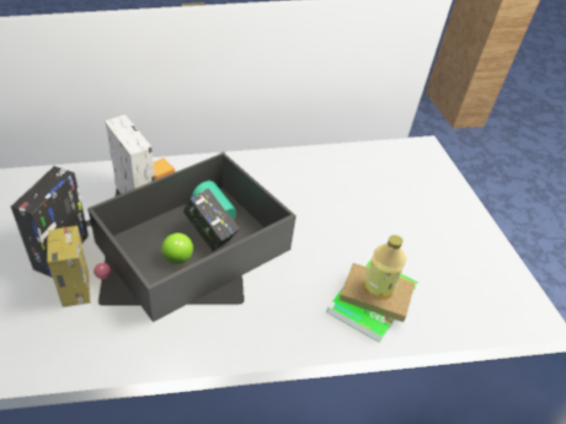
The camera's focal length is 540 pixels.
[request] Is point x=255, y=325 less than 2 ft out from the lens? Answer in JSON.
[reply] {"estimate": false}
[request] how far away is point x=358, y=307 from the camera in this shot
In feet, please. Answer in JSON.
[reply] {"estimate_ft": 4.0}
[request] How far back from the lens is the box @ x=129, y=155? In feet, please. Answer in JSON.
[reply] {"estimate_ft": 4.1}
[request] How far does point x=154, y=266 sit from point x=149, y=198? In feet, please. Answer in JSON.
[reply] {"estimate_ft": 0.6}
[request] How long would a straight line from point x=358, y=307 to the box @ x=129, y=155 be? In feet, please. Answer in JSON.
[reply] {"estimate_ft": 2.1}
